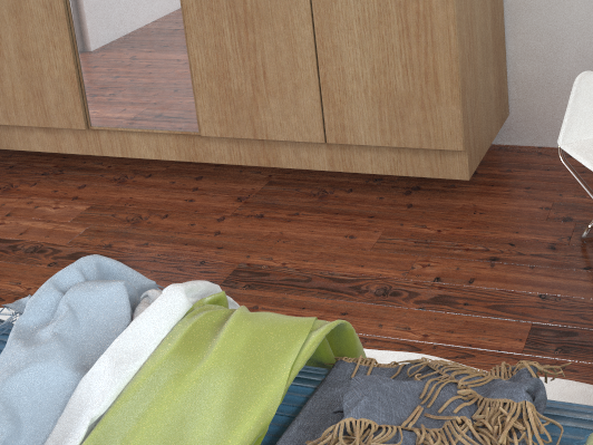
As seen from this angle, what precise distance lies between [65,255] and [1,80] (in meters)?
0.77

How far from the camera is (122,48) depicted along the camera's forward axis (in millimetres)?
3182

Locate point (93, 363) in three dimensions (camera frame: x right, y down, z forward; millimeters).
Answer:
(-359, 241, 1865)

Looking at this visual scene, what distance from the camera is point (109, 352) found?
1.76 metres

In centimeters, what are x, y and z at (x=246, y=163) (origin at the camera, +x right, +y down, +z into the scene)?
(-16, -19, 320)

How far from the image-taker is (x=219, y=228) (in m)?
3.10

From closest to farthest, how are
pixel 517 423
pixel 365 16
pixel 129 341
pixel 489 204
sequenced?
pixel 517 423 < pixel 129 341 < pixel 365 16 < pixel 489 204

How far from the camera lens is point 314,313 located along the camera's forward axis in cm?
258

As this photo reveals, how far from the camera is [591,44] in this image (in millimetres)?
3112

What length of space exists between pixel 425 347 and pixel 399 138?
2.43 feet

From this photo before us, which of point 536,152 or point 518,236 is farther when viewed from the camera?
point 536,152

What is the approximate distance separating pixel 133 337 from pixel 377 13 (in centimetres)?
132

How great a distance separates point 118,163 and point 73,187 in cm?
22

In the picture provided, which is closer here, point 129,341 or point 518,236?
point 129,341

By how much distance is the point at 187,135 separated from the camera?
10.7ft

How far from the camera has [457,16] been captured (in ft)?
8.75

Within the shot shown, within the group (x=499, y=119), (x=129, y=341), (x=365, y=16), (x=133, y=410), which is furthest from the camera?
(x=499, y=119)

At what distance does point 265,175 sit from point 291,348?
170cm

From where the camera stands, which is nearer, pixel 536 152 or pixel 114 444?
pixel 114 444

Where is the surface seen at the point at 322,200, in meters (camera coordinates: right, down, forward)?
(0.09, -0.07, 3.18)

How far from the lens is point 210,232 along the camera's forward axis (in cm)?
307

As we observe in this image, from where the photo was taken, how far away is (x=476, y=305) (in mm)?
2513

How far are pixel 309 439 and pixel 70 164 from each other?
235 cm
